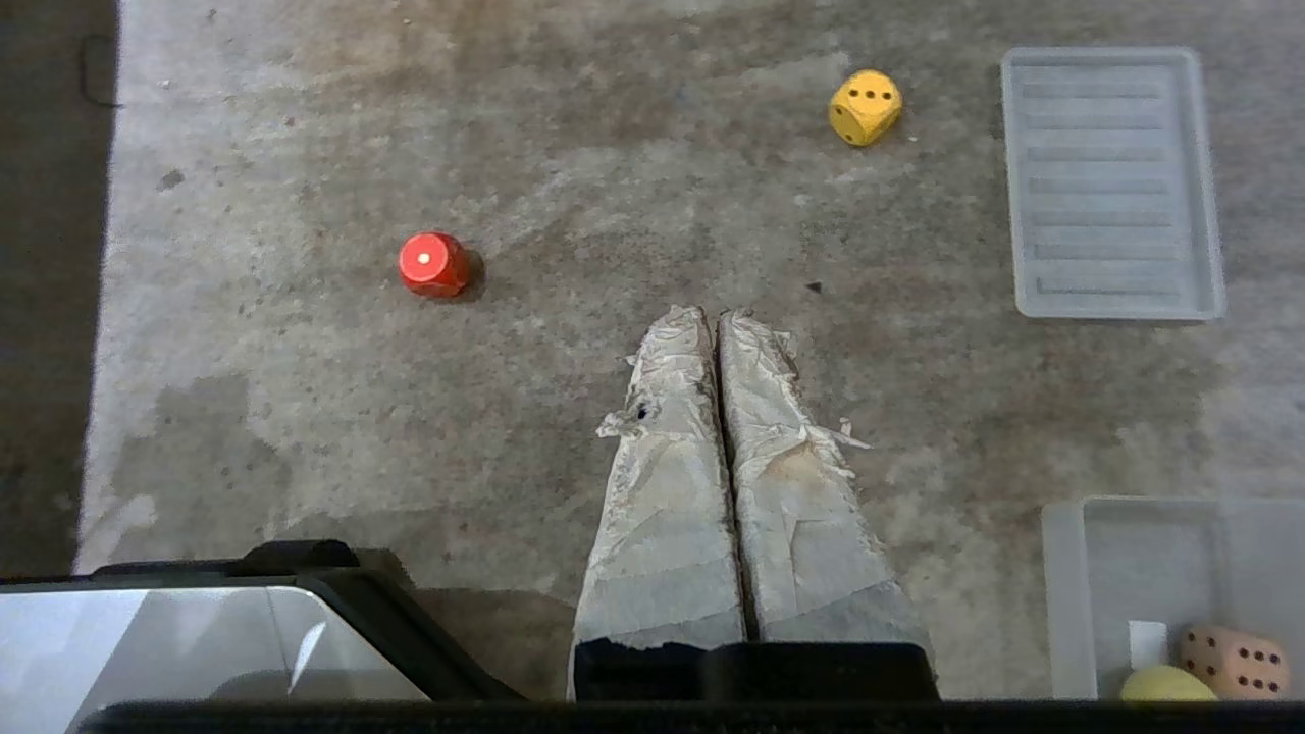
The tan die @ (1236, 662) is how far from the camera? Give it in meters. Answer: approx. 0.52 m
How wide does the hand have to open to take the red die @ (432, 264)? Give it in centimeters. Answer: approx. 7 cm
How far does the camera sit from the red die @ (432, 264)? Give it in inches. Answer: approx. 24 in
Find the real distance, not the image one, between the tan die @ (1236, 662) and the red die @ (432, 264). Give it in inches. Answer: approx. 29 in
